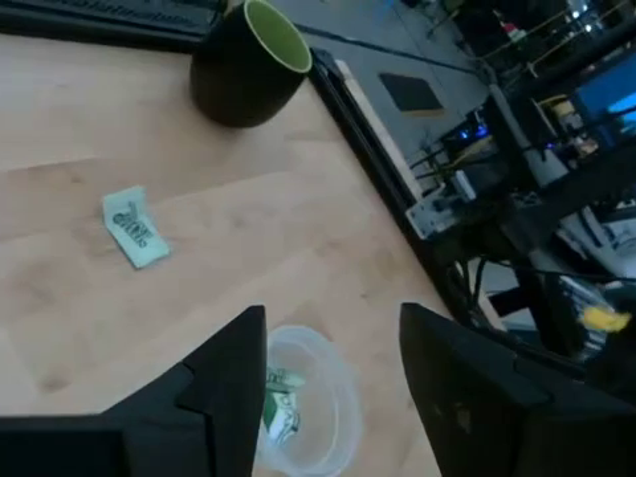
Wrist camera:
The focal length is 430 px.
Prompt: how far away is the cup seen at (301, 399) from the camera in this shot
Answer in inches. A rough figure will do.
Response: Approximately 14 in.

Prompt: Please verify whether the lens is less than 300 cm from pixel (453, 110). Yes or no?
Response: no

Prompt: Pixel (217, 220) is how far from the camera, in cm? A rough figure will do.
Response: 38 cm, roughly.

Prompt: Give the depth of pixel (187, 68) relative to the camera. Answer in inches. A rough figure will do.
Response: The camera is 18 in from pixel (187, 68).

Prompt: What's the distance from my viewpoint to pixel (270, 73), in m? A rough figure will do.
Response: I'd say 0.39 m.

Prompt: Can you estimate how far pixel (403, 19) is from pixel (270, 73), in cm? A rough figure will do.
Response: Close to 515 cm.

